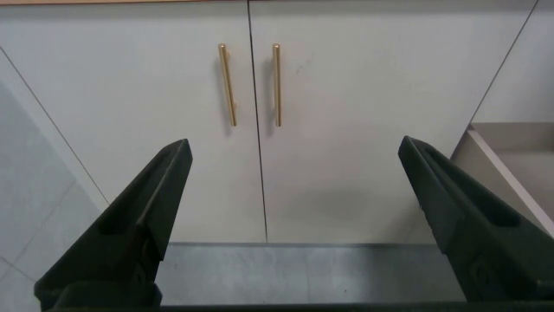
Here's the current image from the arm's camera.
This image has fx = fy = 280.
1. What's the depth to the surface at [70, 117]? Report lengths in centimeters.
Approximately 52.0 cm.
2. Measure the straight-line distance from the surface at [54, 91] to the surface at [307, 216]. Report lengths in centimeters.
Straight line: 58.5 cm.
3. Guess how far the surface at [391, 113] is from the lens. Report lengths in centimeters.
That's 50.4 cm.
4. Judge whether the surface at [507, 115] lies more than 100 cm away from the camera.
no
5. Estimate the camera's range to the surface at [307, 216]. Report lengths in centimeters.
Looks like 72.4 cm.
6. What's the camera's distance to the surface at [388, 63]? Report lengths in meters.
The surface at [388, 63] sits about 0.439 m away.
